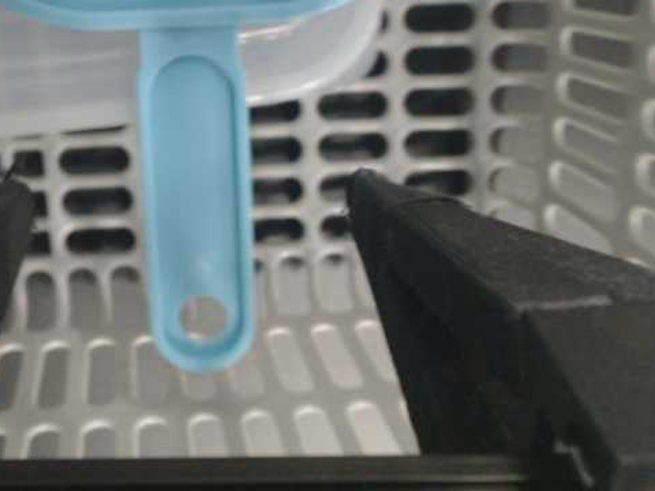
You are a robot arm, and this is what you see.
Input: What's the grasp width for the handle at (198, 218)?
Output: The handle at (198, 218) has a width of 2.5 cm.
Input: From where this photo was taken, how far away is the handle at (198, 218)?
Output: The camera sees the handle at (198, 218) at a depth of 20.6 cm.
